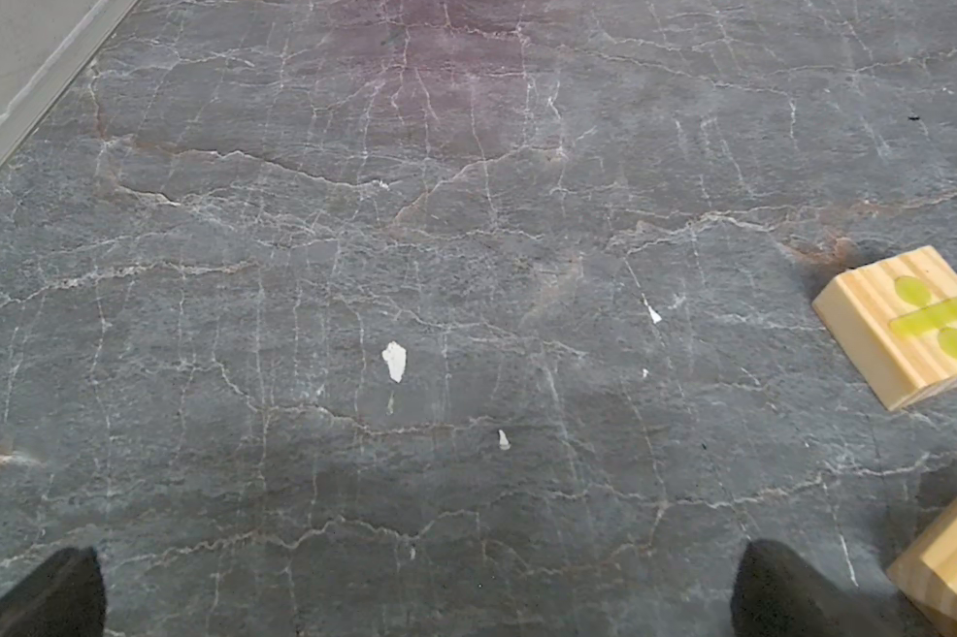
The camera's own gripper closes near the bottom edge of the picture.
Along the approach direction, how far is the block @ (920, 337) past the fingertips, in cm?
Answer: 6 centimeters
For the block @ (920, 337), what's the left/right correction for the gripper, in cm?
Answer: Right: 12 centimeters
